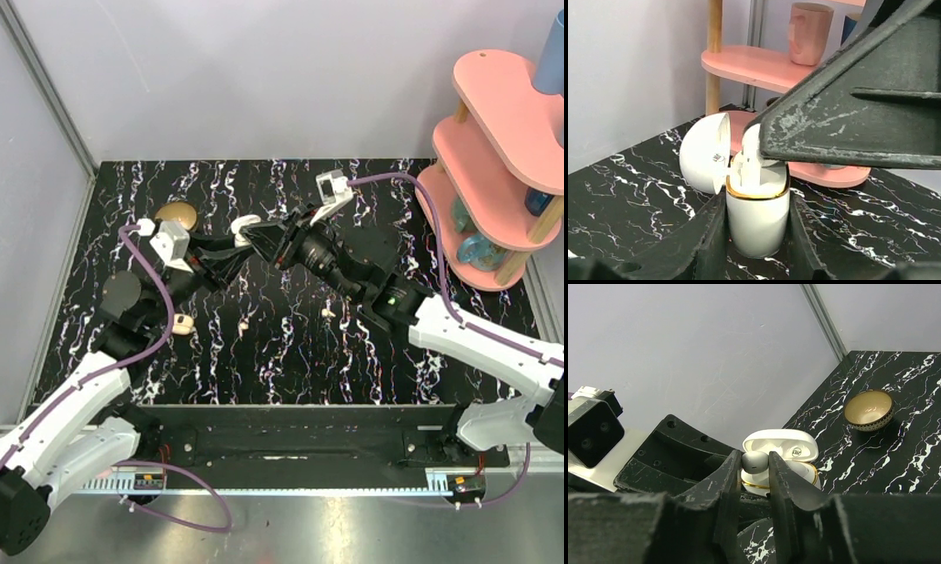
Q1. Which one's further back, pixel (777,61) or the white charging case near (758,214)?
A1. pixel (777,61)

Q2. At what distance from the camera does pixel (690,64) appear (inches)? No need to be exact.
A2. 33 in

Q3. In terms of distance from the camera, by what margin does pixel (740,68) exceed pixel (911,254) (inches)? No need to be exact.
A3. 5 in

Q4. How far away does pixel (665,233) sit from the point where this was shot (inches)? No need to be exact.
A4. 23 in

